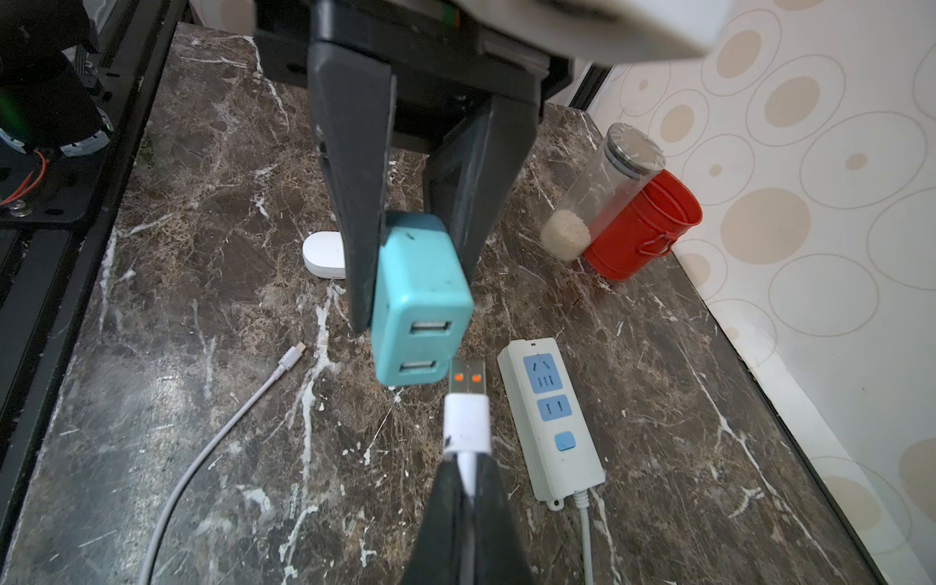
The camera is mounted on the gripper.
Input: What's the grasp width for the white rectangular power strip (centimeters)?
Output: Roughly 6.2 centimetres.
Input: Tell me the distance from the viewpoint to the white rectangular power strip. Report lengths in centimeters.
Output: Roughly 27.6 centimetres.
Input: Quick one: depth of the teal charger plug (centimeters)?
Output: Roughly 9.0 centimetres.
